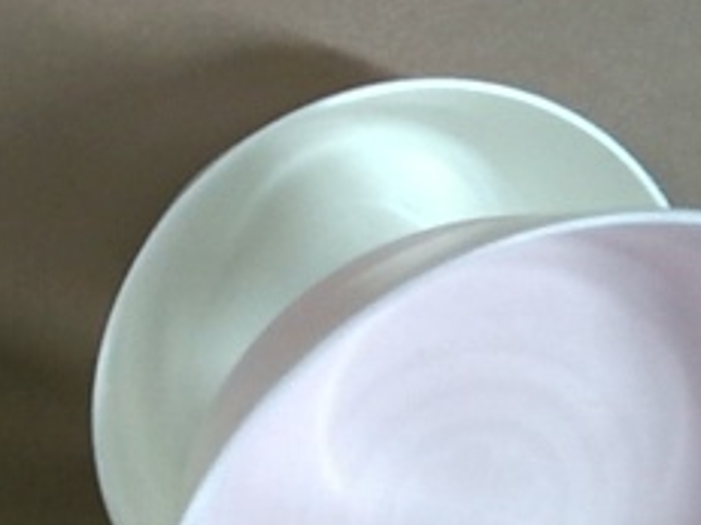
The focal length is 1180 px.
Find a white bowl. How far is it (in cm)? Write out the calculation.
Pixel: (374, 165)
Edges: (93, 422), (551, 103)
Apparent size = sqrt((551 - 93)^2 + (422 - 103)^2) = 558 px
Physical size ≈ 10.8 cm
Depth = focal length * physical size / apparent size = 1180 * 10.8 / 558 = 22.8 cm
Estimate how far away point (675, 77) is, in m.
0.254
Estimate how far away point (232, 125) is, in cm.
23.7
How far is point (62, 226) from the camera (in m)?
0.235
